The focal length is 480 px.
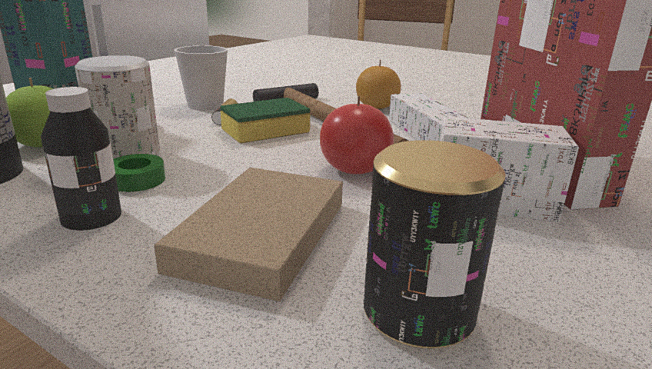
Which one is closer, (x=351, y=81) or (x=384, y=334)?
(x=384, y=334)

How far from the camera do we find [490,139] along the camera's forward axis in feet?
1.394

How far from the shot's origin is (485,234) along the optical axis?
26.3 cm

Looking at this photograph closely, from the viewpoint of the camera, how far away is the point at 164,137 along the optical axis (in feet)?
2.059

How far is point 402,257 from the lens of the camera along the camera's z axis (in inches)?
10.52

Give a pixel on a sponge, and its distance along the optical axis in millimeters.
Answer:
(264, 119), 618 millimeters

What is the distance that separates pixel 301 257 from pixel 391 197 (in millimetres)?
121

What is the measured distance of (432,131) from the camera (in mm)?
603

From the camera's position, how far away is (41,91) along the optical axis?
1.824 feet

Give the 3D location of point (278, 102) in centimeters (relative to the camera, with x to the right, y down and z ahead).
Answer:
(-6.6, -11.4, 67.1)

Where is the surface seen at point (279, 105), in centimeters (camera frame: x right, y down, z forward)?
(-6.3, -10.7, 65.6)

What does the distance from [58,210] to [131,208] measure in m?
0.060

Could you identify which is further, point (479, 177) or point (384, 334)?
point (384, 334)

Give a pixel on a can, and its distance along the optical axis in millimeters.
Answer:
(122, 101), 502 millimeters

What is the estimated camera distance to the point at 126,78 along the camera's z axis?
496mm

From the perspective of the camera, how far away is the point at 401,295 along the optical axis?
10.89 inches

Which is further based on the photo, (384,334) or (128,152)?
(128,152)

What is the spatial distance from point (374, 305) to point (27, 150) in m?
0.487

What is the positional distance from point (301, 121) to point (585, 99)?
340 millimetres

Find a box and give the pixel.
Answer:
(252,233)
